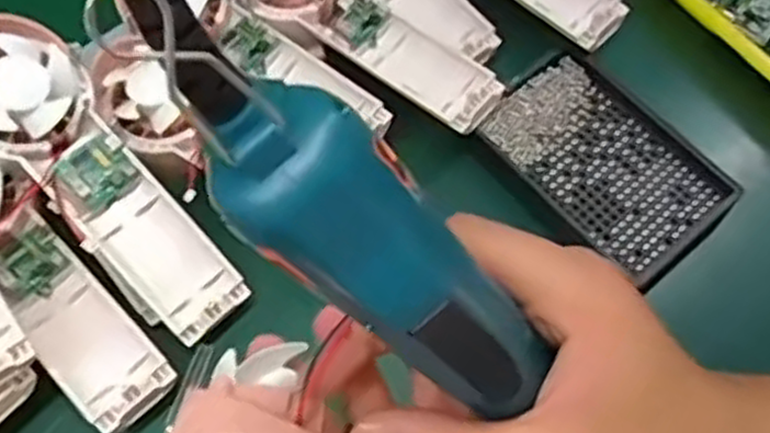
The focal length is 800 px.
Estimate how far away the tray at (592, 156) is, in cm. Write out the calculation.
Edges: (514, 83), (699, 243)
Physical size ≈ 13.8 cm
Size in the image = sqrt((699 - 514)^2 + (243 - 83)^2) = 245 px
Distance from the camera = focal length * physical size / size in the image = 800 * 13.8 / 245 = 45.1 cm
